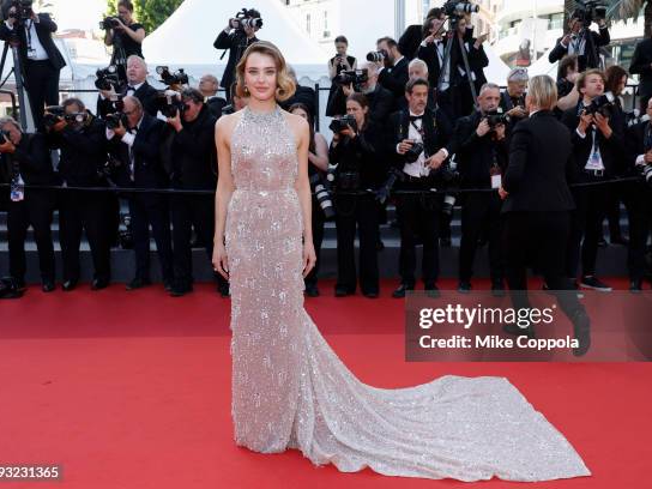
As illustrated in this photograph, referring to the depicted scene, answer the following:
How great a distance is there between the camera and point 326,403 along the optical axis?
3682 millimetres

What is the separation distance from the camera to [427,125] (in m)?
6.68

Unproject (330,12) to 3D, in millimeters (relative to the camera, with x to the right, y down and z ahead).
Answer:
(205, -11283, 39971)

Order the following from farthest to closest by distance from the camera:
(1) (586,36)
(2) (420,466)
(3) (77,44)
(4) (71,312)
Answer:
(3) (77,44) > (1) (586,36) > (4) (71,312) > (2) (420,466)

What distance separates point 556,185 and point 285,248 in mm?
2059

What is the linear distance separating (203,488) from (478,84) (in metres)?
6.21

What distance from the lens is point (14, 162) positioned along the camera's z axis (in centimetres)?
727

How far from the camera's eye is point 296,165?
369 cm

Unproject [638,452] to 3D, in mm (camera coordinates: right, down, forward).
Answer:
(1361, 907, 3561)

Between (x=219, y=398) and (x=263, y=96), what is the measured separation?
5.52 ft

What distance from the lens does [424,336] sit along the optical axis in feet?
19.1

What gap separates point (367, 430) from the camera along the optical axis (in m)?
3.68

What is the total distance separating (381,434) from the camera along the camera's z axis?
12.0 ft

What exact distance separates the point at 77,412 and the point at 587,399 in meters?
2.64

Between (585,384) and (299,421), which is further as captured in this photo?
(585,384)

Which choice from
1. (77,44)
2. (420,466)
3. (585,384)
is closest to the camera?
(420,466)

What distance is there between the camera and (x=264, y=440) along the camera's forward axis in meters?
3.62

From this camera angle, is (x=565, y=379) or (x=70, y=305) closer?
(x=565, y=379)

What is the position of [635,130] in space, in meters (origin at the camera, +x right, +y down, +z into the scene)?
(2.57, -0.95, 6.79)

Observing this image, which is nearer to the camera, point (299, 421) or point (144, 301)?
point (299, 421)

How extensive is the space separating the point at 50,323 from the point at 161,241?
4.51ft

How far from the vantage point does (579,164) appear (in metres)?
6.80

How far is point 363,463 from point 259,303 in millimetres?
826
